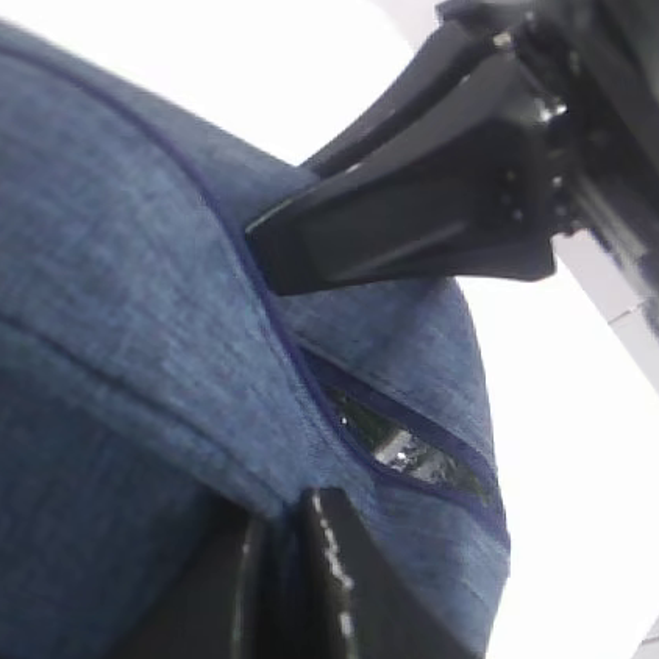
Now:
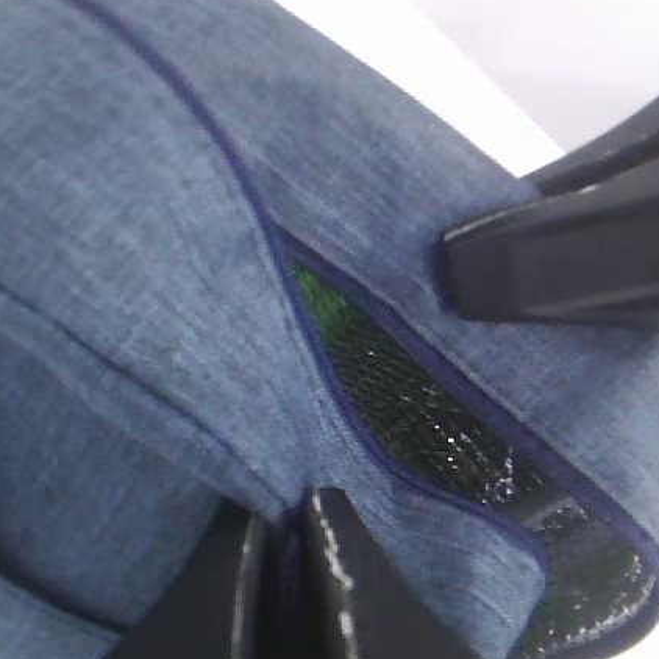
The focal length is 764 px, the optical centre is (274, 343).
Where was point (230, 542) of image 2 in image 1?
on the gripper
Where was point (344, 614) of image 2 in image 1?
on the gripper
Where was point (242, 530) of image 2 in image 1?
on the gripper
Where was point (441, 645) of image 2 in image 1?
on the gripper
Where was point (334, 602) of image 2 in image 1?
on the gripper
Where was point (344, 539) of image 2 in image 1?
on the gripper
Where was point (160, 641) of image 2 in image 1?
on the gripper
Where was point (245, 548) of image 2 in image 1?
on the gripper
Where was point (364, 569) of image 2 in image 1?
on the gripper
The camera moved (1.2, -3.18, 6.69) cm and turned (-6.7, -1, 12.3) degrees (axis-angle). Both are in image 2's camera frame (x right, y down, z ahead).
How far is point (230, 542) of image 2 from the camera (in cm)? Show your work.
In image 1: it moves with the camera, so can't triangulate
Estimated depth ≈ 10.1 cm
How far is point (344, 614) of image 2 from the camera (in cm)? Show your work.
In image 1: it moves with the camera, so can't triangulate
Estimated depth ≈ 8.7 cm
